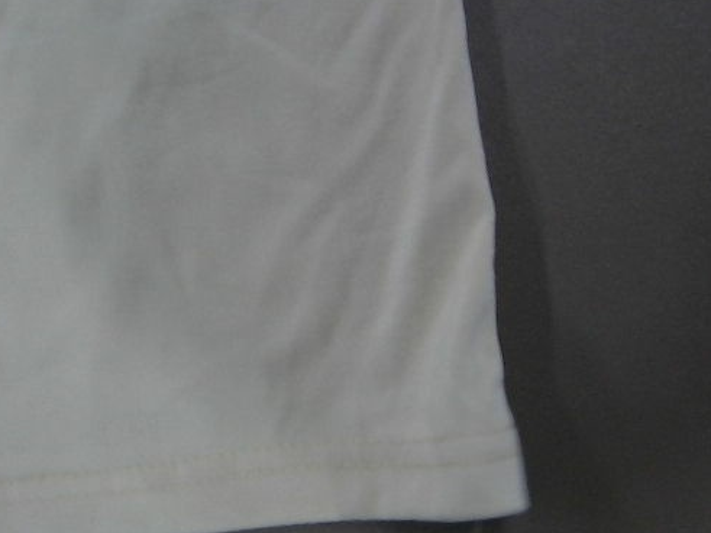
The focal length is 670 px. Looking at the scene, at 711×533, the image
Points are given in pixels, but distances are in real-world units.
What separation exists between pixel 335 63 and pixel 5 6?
3.81 inches

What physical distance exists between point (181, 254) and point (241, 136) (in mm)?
36

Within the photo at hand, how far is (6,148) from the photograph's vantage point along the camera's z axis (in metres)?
0.189

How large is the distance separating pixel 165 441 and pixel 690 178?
0.504 ft

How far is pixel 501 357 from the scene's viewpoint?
0.172m

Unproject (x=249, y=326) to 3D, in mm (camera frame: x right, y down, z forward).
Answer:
(-29, 16, 182)

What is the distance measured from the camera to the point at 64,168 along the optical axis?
7.39 inches

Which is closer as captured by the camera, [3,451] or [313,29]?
[313,29]

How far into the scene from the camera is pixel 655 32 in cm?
16.0

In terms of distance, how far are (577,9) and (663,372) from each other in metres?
0.092

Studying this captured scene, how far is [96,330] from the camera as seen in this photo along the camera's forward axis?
0.190 meters

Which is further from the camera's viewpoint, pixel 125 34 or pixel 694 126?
pixel 125 34

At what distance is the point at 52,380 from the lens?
0.194 metres

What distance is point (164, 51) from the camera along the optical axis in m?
0.180

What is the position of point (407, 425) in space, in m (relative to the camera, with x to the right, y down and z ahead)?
(0.014, 0.041, 0.175)

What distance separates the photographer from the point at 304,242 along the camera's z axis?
17.8 cm

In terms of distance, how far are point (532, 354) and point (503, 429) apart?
0.067 ft

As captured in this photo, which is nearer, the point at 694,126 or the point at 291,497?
the point at 694,126

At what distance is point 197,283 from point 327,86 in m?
0.064

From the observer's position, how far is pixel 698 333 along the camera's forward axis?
16.3cm

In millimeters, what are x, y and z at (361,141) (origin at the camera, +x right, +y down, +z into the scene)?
(1, -32, 173)
